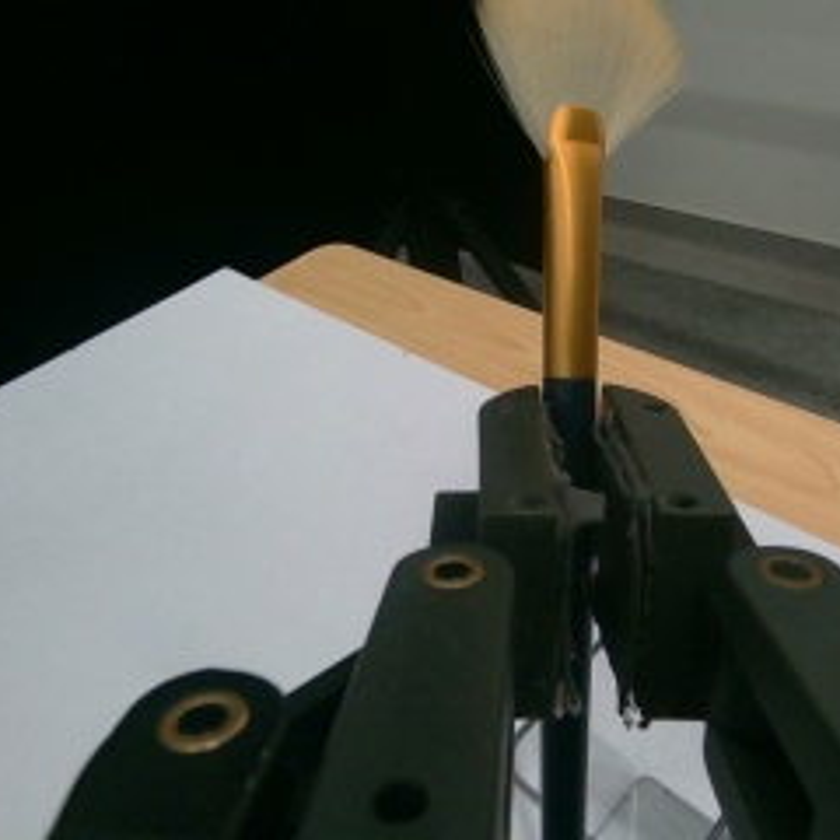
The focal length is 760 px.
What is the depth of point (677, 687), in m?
0.079
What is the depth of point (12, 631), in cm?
33.3
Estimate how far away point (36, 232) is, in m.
0.927
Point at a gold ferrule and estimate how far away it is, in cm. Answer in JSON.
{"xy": [575, 138], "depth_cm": 9.5}
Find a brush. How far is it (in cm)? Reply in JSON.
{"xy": [586, 54], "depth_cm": 9.7}
